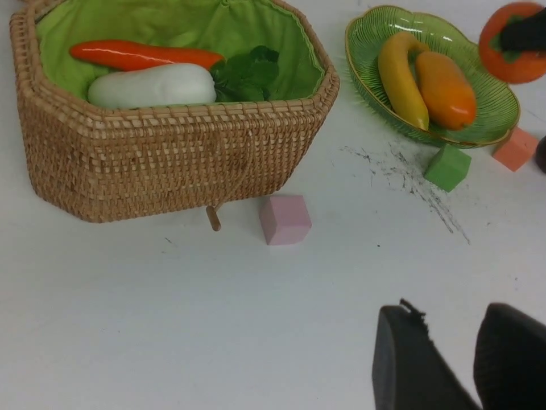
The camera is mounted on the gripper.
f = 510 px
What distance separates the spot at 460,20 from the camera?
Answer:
910 mm
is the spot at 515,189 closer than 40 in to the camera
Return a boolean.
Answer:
true
